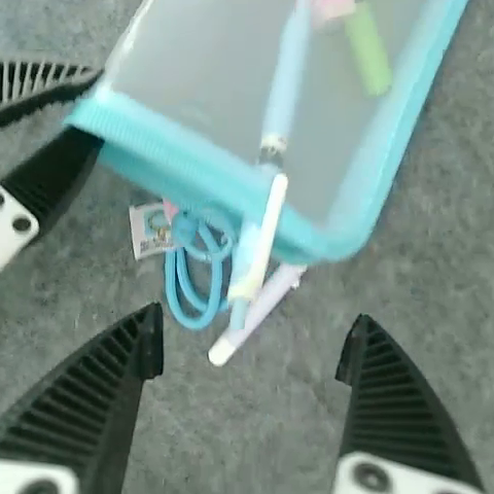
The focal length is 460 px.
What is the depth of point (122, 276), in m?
0.260
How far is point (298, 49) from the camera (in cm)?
23.1
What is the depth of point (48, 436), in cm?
8.3
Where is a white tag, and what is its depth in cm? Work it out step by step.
Location: (150, 226)
Edges: (144, 205), (154, 253)
Size in pixels = sqrt((154 - 144)^2 + (253 - 205)^2) = 49 px
Real size ≈ 2.7 cm
Depth = focal length * real size / size in pixels = 460 * 2.7 / 49 = 25.3 cm
